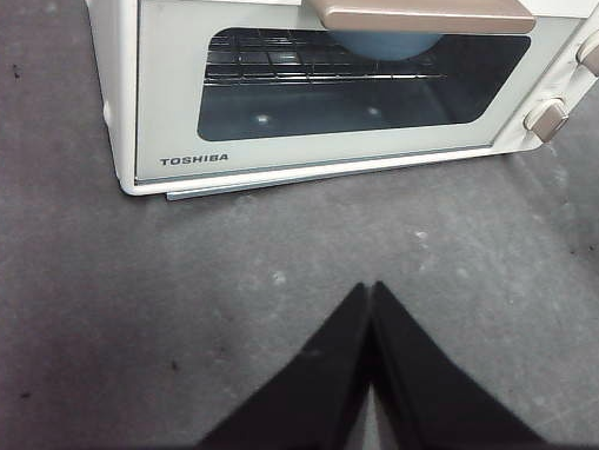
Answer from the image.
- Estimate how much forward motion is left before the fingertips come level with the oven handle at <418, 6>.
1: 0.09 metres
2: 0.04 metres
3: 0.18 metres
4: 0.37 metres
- 3: 0.18 metres
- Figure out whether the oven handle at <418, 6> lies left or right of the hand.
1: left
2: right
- 2: right
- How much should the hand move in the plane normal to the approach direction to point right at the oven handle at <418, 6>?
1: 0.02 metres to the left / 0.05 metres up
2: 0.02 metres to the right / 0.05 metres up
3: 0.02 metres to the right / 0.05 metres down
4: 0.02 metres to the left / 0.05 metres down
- 2: 0.02 metres to the right / 0.05 metres up
